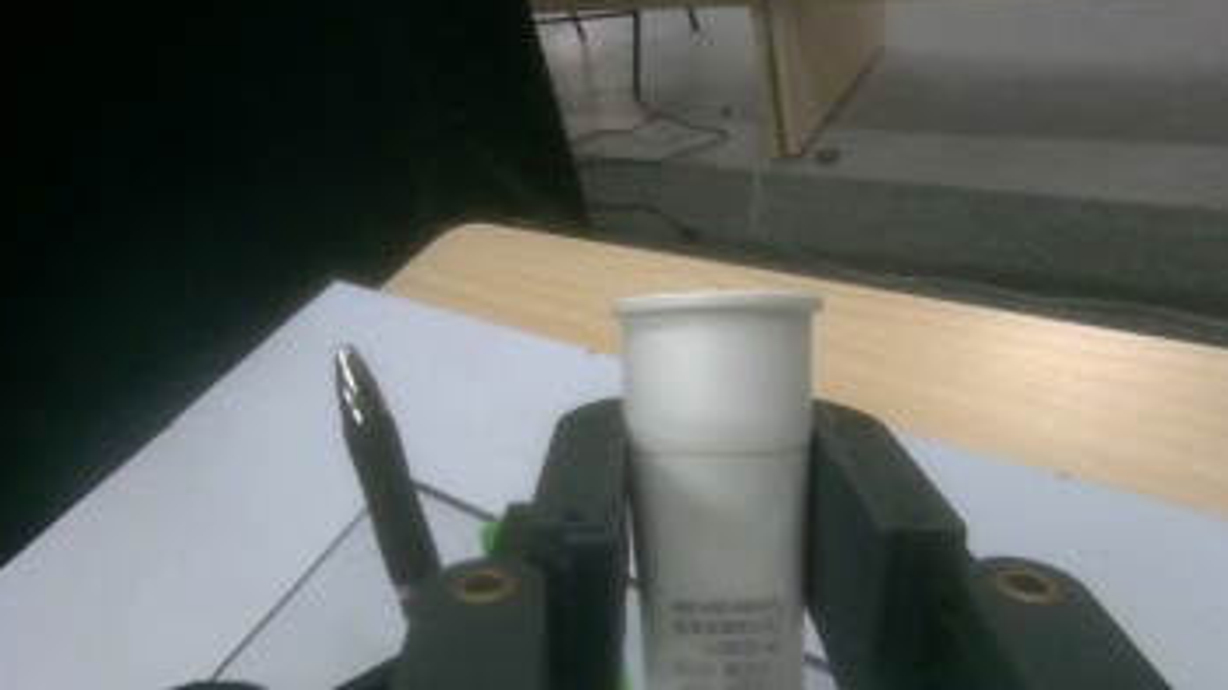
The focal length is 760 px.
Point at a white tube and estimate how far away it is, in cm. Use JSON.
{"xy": [715, 348], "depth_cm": 7.5}
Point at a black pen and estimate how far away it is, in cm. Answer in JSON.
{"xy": [376, 453], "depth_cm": 16.3}
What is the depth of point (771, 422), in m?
0.077
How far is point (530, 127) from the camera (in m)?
1.202
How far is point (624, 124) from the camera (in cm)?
199.7
